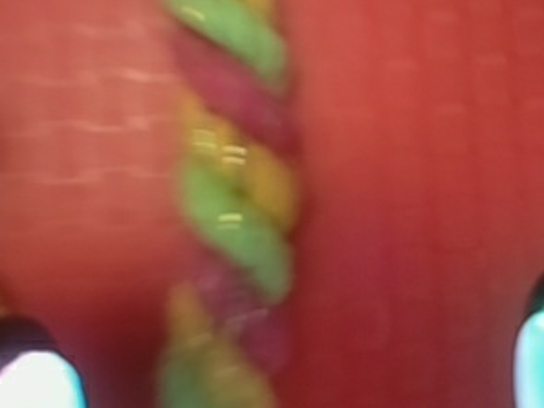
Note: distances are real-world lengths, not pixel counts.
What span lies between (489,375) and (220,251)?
0.180ft

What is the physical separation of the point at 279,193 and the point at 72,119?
0.040 m

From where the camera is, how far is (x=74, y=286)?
4.13 inches

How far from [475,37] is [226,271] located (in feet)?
0.199

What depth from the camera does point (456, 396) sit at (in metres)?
0.107

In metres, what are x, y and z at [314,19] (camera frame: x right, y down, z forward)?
(0.007, -0.033, 0.105)

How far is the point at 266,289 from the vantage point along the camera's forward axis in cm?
9.0

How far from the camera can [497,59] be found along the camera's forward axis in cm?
10.5

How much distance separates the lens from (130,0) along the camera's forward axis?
0.103 meters

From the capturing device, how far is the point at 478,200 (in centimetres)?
10.6

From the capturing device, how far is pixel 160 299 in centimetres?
10.5

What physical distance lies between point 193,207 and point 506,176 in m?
0.056

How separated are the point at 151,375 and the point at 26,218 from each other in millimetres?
34

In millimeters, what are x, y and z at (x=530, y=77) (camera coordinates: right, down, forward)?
(47, -23, 105)

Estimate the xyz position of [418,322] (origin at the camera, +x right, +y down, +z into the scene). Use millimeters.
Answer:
(26, 21, 107)

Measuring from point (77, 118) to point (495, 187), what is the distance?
7.4cm

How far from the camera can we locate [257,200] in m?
0.088

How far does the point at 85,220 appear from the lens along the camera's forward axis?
0.105 m
